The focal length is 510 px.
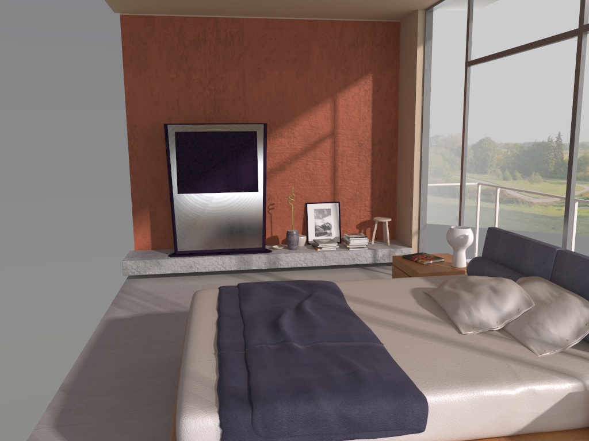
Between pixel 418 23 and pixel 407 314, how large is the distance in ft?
13.6

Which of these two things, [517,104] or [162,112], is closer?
[162,112]

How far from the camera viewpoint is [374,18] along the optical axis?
21.1 feet

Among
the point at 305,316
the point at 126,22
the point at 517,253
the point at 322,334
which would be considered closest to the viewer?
the point at 322,334

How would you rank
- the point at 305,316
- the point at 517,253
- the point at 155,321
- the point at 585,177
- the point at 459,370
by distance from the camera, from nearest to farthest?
the point at 459,370 → the point at 305,316 → the point at 517,253 → the point at 155,321 → the point at 585,177

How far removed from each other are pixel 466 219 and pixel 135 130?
19029 millimetres

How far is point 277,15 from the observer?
20.6 ft

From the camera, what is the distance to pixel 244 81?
21.0 feet

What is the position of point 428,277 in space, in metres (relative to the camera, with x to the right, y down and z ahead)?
(1.07, 0.45, 4.06)

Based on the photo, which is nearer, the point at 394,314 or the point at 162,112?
the point at 394,314

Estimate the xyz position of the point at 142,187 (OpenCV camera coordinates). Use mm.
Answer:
(-1907, -416, 6417)

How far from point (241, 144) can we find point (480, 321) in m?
3.90

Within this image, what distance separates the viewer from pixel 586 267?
2976mm

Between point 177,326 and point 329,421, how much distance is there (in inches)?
109

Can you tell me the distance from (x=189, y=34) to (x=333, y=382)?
517 centimetres

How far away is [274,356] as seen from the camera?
8.35 ft

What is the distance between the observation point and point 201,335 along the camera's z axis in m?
2.92

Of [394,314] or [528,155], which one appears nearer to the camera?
[394,314]

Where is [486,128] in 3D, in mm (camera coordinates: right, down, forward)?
(8168, -3906, 21719)

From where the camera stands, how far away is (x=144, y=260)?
599 centimetres

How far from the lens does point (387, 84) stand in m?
6.69

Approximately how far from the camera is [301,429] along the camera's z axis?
6.92 ft

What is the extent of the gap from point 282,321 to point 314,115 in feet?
13.8
